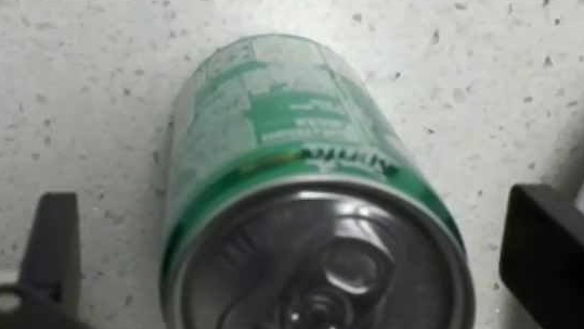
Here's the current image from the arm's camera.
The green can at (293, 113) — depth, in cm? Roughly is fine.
~16 centimetres
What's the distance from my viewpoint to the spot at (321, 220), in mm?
~138 millimetres
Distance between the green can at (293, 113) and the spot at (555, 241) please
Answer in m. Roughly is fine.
~0.05 metres
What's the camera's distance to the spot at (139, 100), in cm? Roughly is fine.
~23 centimetres
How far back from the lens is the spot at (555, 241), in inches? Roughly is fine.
~6 inches
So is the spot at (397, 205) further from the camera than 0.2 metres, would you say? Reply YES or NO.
NO
